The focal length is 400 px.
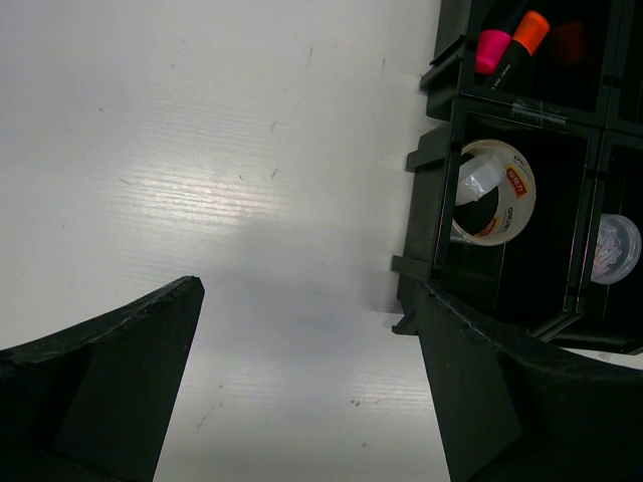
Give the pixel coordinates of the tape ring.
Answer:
[492, 191]

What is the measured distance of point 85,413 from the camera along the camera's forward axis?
8.0 cm

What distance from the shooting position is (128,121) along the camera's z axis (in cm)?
30.5

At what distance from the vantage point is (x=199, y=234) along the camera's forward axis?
0.32 metres

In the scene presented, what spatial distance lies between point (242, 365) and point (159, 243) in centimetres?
12.1

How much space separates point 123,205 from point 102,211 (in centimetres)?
1.6

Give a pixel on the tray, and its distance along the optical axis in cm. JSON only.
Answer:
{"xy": [427, 201], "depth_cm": 30.3}

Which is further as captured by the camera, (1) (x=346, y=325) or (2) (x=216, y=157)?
(1) (x=346, y=325)

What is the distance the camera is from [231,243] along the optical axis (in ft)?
1.06

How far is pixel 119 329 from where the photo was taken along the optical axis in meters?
0.09

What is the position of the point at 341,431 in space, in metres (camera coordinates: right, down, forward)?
(0.017, 0.165, 0.347)

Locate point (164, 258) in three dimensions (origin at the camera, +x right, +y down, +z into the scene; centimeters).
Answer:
(-12.6, 1.1, 31.4)

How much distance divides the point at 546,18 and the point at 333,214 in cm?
26.7

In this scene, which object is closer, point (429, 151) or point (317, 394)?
point (429, 151)

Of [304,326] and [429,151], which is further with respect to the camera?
[304,326]

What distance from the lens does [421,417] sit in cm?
36.0

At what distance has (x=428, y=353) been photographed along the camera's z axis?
13.0cm

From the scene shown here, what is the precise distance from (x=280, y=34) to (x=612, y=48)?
0.831 feet

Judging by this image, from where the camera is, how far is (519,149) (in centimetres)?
32.6
